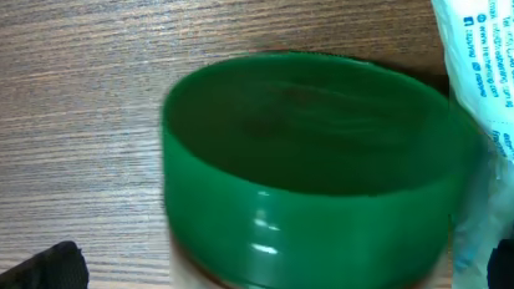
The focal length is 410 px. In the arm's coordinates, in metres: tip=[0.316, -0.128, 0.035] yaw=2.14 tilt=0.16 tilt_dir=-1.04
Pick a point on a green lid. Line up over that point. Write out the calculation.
Green lid: at (322, 152)
Where the gripper would land: (286, 264)
Error right in the picture ≈ 0.007 m
Error up in the picture ≈ 0.030 m
Picture right, in the arm's axes = (cos(yaw), sin(yaw)) = (cos(2.14), sin(2.14)) = (-0.539, 0.842)
Picture up, in the arm's axes = (-sin(yaw), cos(yaw)) = (-0.842, -0.539)
Move = error right · picture right + error up · picture up = 0.007 · (-0.539, 0.842) + 0.030 · (-0.842, -0.539) = (-0.029, -0.010) m
New position = tip + move = (0.316, -0.128) + (-0.029, -0.010) = (0.287, -0.138) m
Distance to move = √((-0.029)² + (-0.010)²) = 0.031 m
Lined up before the move (within 0.02 m)? 0.031 ≥ 0.02, so no
